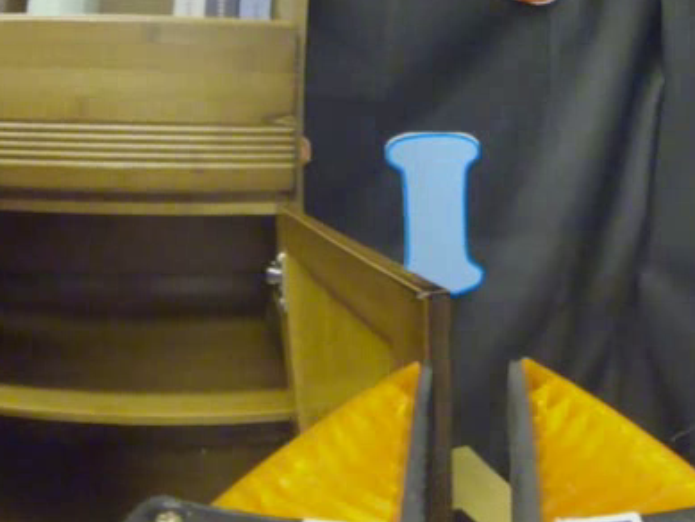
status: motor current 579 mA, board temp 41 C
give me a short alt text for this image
orange gripper fingers in front of a wooden cabinet with its door ajar, next to a dark curtain with a blue letter-i shape.
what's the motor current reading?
the motor current is 579 mA.
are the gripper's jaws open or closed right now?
they're open, with a gap between the two fingers.
Is the camera more than 89 centimetres away from the spot at (102, 134)?
no
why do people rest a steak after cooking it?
resting lets the juices settle so less runs out when you cut it.
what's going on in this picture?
a gripper with two orange fingers is facing the edge of an open wooden cabinet door, with a blue i-shaped cutout on dark fabric behind it.
